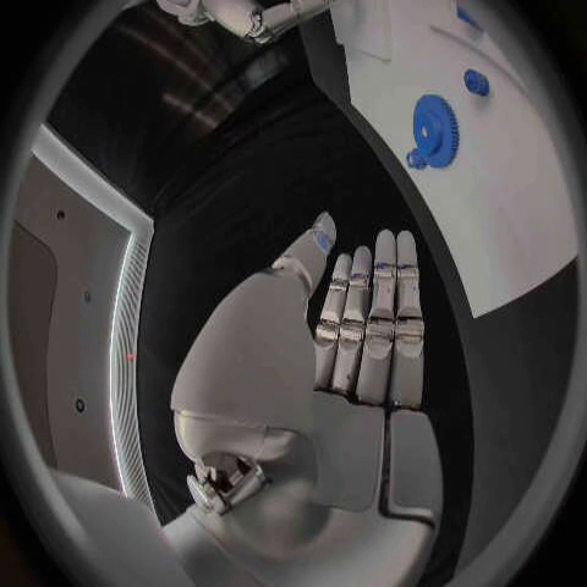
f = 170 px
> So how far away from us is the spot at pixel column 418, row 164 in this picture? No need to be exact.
14 centimeters.
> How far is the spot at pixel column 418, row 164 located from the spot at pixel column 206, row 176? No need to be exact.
150 centimeters.
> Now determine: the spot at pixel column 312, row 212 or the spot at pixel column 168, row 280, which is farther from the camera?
The spot at pixel column 168, row 280.
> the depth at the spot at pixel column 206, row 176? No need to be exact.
113 centimeters.
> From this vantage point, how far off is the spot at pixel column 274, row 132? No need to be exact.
98 centimeters.
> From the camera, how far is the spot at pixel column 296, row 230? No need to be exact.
76 centimeters.
